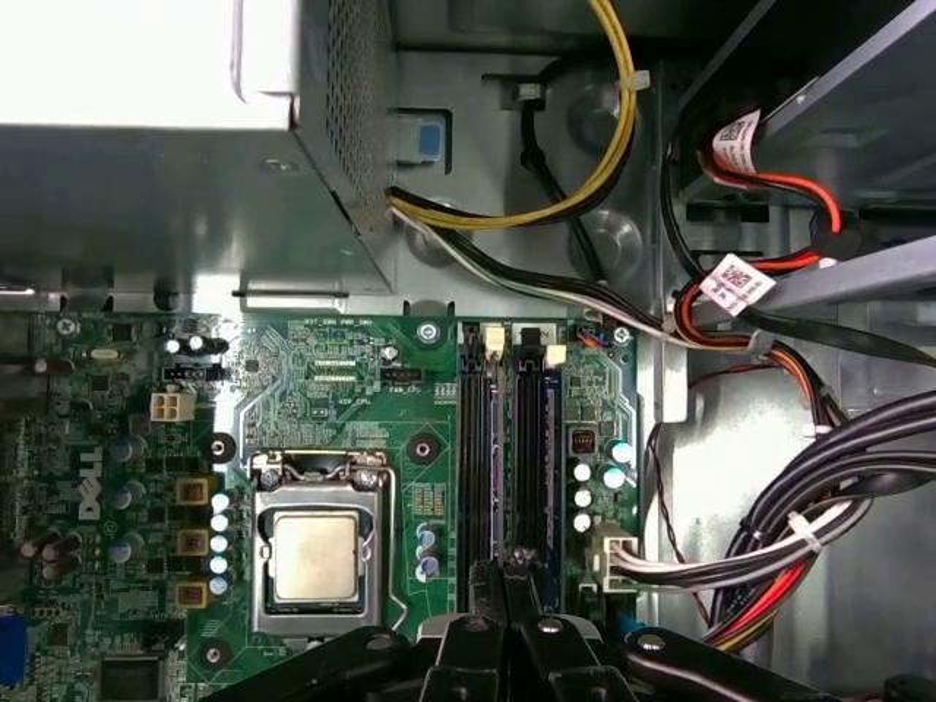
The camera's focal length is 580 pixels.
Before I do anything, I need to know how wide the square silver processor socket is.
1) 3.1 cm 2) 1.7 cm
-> 1
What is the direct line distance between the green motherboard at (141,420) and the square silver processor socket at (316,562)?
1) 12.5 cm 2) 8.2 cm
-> 2
